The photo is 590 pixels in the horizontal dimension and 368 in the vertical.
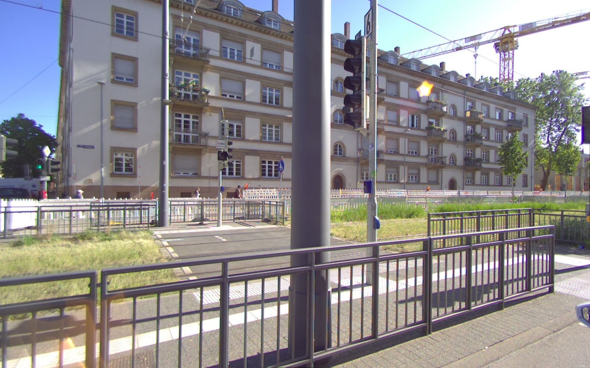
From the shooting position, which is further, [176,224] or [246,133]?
[246,133]

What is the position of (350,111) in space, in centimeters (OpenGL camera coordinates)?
(79, 107, -449)

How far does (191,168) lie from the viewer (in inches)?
942

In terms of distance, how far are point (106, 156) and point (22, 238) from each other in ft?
47.8

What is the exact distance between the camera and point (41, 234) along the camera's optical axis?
8628 mm

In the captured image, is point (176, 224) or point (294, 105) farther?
point (176, 224)

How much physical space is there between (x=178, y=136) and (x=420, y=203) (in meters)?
18.0

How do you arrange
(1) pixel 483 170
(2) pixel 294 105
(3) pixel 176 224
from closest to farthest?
(2) pixel 294 105 → (3) pixel 176 224 → (1) pixel 483 170

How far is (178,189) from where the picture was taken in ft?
76.3

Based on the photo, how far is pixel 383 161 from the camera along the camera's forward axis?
34.1 meters

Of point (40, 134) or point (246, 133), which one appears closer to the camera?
point (246, 133)

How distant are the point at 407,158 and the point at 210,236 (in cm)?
3134

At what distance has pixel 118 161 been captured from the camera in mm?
25613

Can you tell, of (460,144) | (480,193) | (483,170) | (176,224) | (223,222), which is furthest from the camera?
(483,170)

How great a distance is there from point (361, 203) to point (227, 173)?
503 inches

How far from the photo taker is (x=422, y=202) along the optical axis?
20730 mm

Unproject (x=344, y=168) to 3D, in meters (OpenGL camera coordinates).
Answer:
(4.84, 1.79, -31.17)

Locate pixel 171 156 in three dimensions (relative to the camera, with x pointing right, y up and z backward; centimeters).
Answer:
(-957, 216, -2297)

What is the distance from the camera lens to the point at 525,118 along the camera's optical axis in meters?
50.1

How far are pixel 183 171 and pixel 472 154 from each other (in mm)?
38635

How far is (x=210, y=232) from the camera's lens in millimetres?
10075

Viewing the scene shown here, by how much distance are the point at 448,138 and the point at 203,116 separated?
31.5 metres

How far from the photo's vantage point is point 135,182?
21815mm
